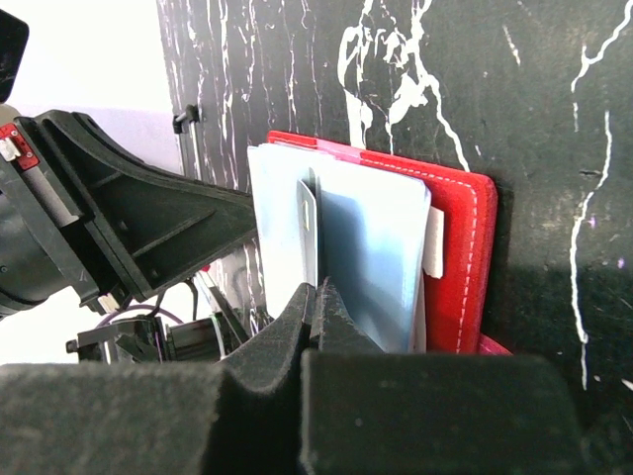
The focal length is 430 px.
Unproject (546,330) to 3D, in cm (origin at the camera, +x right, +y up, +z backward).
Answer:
(5.1, -2.0, -9.1)

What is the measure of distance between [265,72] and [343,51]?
0.305ft

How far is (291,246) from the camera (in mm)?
199

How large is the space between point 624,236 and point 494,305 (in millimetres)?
38

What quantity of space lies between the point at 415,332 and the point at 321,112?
0.330 feet

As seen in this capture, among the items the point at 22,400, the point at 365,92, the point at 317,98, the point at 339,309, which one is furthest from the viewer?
the point at 317,98

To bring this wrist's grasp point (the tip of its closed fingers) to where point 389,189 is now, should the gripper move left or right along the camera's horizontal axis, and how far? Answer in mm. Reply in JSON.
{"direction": "right", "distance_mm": 21}

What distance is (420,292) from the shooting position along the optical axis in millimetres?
119

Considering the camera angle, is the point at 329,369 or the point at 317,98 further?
the point at 317,98

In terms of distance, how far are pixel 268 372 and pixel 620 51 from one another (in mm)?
80

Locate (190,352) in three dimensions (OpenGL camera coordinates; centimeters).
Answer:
(-13.1, -12.1, -45.4)

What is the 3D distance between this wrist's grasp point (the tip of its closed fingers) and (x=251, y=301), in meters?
0.232

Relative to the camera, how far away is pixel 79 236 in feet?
0.686

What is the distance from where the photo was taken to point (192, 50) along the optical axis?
0.425 metres

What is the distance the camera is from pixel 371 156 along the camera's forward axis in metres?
0.141

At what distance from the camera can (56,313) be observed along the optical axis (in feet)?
2.291

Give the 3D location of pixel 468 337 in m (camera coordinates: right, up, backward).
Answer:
(0.038, -0.025, -0.106)

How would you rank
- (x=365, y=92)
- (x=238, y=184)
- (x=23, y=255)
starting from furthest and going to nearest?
1. (x=238, y=184)
2. (x=23, y=255)
3. (x=365, y=92)

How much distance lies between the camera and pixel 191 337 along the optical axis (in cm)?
46.2

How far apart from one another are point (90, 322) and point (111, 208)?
23.28 inches

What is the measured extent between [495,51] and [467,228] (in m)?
0.040

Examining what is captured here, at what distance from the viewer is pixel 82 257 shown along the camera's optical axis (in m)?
0.204

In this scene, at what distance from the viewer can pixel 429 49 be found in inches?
4.38

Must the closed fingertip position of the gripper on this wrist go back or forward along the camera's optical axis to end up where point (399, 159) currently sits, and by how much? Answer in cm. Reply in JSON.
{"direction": "back", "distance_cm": 2.2}

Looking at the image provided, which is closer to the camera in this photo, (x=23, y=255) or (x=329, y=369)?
(x=329, y=369)

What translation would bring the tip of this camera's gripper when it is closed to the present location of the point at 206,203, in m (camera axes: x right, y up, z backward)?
(-0.058, 0.037, -0.080)

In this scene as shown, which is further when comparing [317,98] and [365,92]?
[317,98]
